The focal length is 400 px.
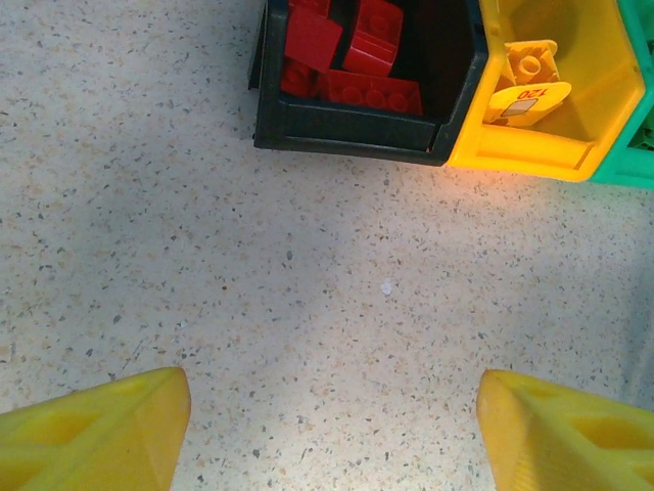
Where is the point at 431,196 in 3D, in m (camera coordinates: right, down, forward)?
(0.073, -0.033, 0.276)

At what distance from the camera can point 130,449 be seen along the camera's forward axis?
68 millimetres

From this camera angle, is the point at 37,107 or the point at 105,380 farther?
the point at 37,107

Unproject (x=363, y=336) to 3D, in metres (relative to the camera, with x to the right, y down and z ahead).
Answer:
(0.021, 0.053, 0.234)

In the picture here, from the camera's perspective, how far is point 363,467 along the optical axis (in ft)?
0.705

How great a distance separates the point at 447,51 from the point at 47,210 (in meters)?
0.237

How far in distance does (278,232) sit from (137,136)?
0.314 feet

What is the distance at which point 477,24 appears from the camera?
0.217m

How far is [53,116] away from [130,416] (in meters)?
0.207

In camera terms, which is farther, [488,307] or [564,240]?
[564,240]

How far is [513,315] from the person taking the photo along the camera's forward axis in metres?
0.272

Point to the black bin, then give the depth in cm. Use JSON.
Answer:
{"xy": [347, 128], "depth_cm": 22.0}

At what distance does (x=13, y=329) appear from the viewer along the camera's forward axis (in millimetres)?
181

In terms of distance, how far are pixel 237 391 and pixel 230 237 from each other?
82 mm

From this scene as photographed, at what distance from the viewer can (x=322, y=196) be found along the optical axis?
0.249 metres

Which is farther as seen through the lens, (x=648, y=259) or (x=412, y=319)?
(x=648, y=259)

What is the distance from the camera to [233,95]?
9.75 inches

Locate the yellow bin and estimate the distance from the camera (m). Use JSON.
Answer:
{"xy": [521, 153], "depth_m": 0.261}

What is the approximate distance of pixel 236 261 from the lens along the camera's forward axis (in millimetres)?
222
